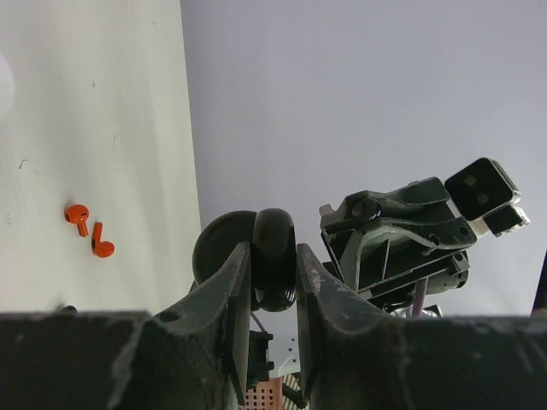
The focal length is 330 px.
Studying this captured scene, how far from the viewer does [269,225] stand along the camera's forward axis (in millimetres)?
144

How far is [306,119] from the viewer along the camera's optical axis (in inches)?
30.22

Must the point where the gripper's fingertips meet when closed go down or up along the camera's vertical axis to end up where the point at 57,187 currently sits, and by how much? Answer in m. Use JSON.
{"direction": "up", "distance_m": 0.032}

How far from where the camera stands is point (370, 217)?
18.0cm

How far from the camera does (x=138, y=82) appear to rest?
0.41 m

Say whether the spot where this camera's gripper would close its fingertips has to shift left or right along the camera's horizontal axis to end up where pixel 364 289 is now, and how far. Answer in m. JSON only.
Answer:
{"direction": "right", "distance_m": 0.062}

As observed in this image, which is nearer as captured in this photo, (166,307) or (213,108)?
(166,307)

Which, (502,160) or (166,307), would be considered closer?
(166,307)

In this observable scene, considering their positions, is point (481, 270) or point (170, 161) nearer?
point (170, 161)

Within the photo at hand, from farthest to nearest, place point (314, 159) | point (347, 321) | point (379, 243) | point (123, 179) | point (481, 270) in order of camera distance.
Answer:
point (481, 270) → point (314, 159) → point (123, 179) → point (379, 243) → point (347, 321)

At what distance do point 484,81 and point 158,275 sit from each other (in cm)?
80.3

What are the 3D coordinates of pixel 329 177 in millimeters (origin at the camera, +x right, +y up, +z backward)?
(123, 66, -811)

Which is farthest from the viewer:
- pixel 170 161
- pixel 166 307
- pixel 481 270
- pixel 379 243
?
pixel 481 270

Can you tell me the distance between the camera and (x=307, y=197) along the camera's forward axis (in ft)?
2.70

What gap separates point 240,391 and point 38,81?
24.9 cm

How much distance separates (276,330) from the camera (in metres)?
0.93

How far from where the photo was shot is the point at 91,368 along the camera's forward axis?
1.20 inches

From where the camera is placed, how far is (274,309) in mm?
144

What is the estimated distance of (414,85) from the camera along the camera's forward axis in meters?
0.76

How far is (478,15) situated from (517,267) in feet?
2.15

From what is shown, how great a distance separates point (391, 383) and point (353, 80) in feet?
2.56

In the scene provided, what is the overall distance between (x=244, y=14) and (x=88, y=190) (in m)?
0.57

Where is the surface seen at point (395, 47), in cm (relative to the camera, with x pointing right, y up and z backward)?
(25.7, 34.6, -73.0)

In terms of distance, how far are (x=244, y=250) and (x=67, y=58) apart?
9.76 inches

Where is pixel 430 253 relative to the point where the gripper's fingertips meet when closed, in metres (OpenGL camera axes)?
(0.112, -0.016, -0.090)

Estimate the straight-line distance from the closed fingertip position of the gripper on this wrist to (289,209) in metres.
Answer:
0.68

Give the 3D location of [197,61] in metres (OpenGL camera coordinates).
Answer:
(-0.177, 0.311, -0.719)
